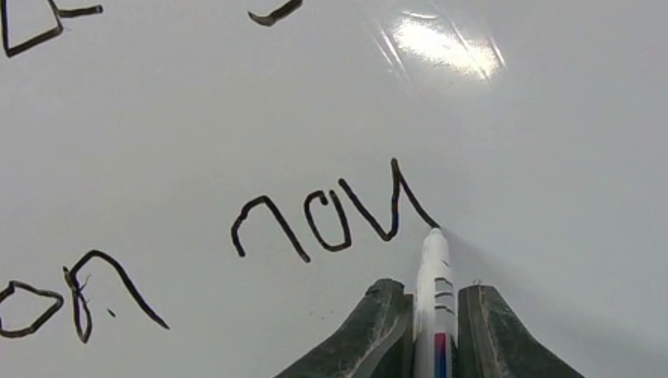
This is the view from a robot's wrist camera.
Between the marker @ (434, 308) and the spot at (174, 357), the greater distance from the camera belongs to the spot at (174, 357).
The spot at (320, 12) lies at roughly 0.208 metres from the camera.
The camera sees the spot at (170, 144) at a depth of 0.218 metres.
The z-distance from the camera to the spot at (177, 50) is 0.215 metres.
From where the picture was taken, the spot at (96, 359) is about 0.228 metres away.
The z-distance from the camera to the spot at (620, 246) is 0.200 metres.
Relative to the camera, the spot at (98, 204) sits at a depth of 0.222 metres.
